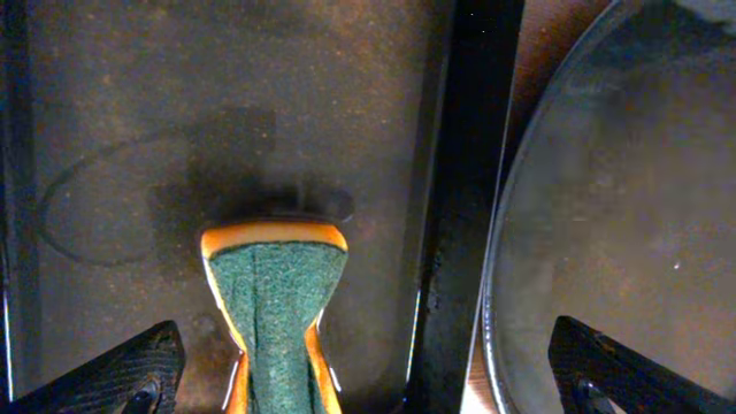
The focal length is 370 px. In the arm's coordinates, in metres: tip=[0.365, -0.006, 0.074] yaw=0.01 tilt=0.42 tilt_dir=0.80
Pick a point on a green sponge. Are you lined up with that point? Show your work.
Green sponge: pixel (277, 277)
Spot straight below the gripper: (327, 277)
Gap right in the image ≈ -0.019 m
Gap up in the image ≈ 0.002 m
Image right, in the arm's axes = (cos(yaw), sin(yaw)) = (cos(0.01), sin(0.01)) = (1.000, 0.010)
Image up, in the arm's axes = (-sin(yaw), cos(yaw)) = (-0.010, 1.000)
Move = gap right · image right + gap up · image up = -0.019 · (1.000, 0.010) + 0.002 · (-0.010, 1.000) = (-0.019, 0.002) m
New position = tip + move = (0.365, -0.006) + (-0.019, 0.002) = (0.346, -0.004) m
Length of the move = √((-0.019)² + 0.002²) = 0.019 m
Lined up (within 0.02 m)? 0.019 < 0.02, so yes
